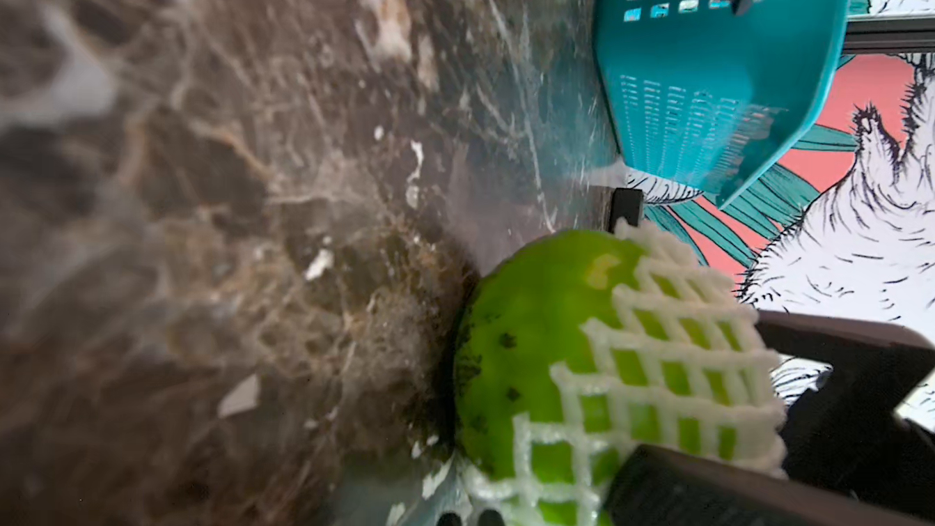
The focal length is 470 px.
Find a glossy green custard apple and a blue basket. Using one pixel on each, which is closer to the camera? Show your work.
Glossy green custard apple: pixel (610, 352), depth ≈ 9.1 cm
Blue basket: pixel (717, 82), depth ≈ 23.7 cm
Depths: 9.1 < 23.7
Answer: glossy green custard apple
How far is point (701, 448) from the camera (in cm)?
8.9
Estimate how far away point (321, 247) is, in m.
0.070
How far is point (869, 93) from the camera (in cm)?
63.6
